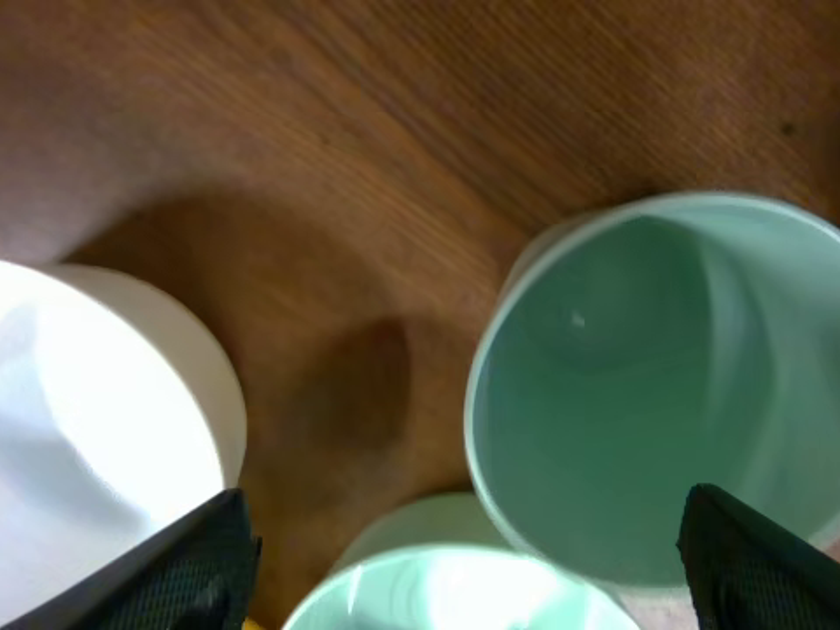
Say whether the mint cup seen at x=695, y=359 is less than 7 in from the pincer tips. yes
